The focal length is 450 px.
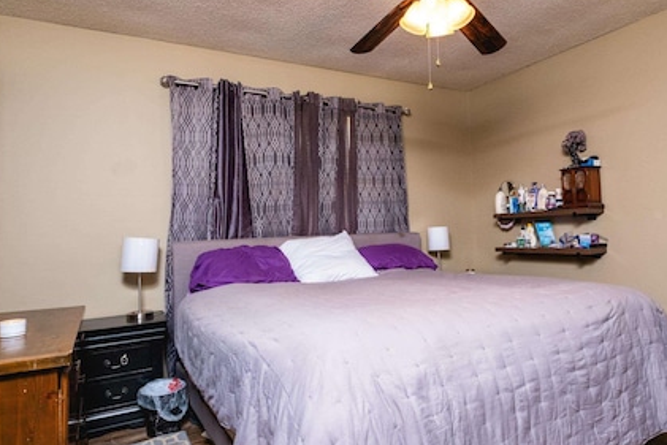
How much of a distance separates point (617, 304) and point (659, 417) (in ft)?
1.72

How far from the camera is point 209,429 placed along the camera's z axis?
2.21 metres

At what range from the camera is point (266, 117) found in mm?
3532

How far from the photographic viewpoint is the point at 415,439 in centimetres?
122

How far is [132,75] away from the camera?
3236 mm

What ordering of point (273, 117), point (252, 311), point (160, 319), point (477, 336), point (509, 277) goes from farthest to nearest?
point (273, 117)
point (160, 319)
point (509, 277)
point (252, 311)
point (477, 336)

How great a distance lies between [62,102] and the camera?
9.97ft

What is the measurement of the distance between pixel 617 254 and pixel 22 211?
13.0 ft

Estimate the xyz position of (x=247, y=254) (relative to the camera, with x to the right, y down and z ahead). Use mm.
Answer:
(-545, 212, 2978)

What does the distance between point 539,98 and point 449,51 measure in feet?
2.94

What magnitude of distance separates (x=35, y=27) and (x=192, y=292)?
1.91 metres

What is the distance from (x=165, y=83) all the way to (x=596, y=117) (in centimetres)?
312

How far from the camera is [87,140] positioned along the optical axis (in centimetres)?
309

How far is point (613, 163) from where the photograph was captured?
313 cm

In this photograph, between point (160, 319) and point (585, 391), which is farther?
point (160, 319)

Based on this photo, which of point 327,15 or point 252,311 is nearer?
point 252,311

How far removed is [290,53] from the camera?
3539 mm

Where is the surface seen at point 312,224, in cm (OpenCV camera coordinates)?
(-15, 2, 362)

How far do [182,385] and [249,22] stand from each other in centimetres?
230

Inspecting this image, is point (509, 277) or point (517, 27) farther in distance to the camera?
point (517, 27)

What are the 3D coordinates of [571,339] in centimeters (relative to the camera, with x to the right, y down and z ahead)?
(89, 44, 159)

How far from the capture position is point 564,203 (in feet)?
11.1

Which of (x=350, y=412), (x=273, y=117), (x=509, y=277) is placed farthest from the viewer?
(x=273, y=117)
